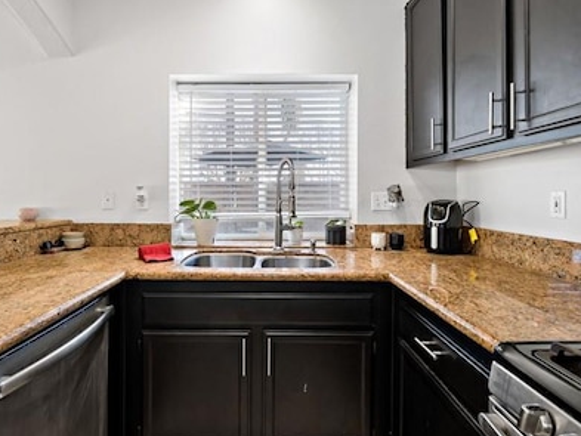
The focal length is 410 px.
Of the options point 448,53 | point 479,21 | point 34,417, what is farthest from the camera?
point 448,53

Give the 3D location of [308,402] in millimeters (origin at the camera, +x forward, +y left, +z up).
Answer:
(1849, -68, -803)

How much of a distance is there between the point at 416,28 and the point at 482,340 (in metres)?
1.88

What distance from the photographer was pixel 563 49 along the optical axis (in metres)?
1.19

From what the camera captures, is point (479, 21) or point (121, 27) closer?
point (479, 21)

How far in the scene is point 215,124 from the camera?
2554mm

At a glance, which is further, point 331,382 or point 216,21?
point 216,21

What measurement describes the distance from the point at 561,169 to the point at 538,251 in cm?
36

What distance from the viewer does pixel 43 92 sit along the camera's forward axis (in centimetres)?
234

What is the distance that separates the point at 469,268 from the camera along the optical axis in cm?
189

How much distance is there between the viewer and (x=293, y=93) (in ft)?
8.45

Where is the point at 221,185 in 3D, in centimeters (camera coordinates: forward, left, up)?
(259, 46, 22)

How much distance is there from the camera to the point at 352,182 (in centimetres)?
256

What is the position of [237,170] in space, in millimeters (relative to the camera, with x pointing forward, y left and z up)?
(2587, 353, 312)

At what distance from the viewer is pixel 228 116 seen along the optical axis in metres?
2.55

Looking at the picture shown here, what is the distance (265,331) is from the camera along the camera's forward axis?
1809 millimetres

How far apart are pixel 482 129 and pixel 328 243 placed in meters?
1.12

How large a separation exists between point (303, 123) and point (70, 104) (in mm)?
1459

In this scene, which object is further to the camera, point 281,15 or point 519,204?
point 281,15

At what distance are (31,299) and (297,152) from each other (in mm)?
1755

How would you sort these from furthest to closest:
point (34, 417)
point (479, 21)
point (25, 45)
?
point (25, 45) → point (479, 21) → point (34, 417)

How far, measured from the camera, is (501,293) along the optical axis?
1434mm

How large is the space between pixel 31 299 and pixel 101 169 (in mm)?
1351
